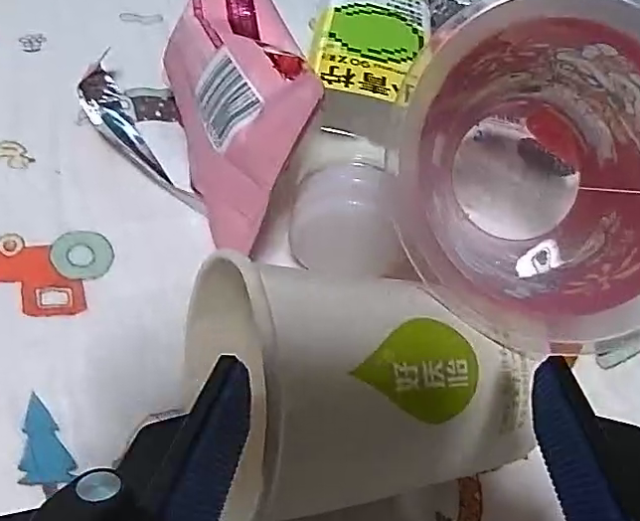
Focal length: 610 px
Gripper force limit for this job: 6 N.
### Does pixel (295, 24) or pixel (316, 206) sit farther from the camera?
pixel (295, 24)

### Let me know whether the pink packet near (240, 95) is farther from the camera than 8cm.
Yes.

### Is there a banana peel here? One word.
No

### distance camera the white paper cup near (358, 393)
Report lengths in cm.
Close to 11.8cm.

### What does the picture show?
A gripper is around a white cup lying on its side, near a pink packet, a clear bottle and a pinkish see-through cup on a white cloth with cartoon prints.

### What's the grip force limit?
6 N

